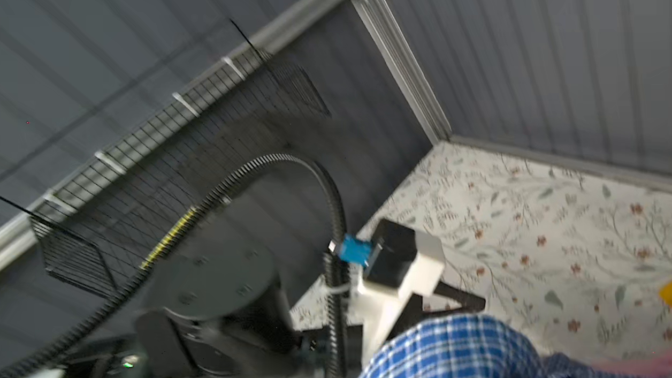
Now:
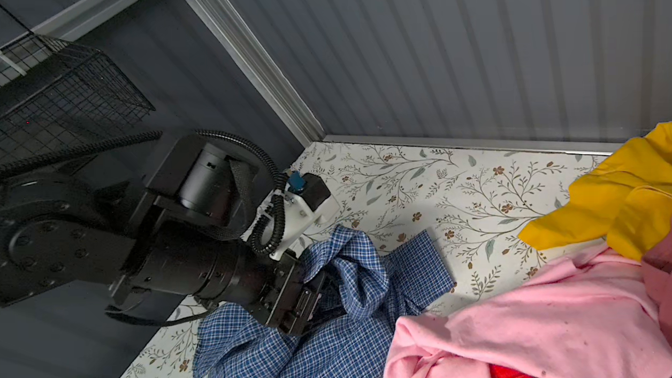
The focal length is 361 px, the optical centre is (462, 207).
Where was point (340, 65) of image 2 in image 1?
[482, 77]
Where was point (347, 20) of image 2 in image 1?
[499, 38]
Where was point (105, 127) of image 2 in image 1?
[288, 122]
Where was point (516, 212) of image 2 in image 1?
[653, 261]
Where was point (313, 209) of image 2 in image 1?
moved
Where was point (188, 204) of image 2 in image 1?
moved
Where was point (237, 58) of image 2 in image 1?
[390, 61]
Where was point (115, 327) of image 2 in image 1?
hidden
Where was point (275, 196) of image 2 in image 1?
moved
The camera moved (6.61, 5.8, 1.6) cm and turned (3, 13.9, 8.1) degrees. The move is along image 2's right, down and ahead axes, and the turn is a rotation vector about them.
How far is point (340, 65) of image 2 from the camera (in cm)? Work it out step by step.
In image 1: (482, 77)
Lens distortion: small, but non-square pixels can throw off triangulation
Depth ≈ 67.5 cm
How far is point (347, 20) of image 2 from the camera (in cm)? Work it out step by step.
In image 1: (499, 38)
Lens distortion: small, but non-square pixels can throw off triangulation
Depth ≈ 58.4 cm
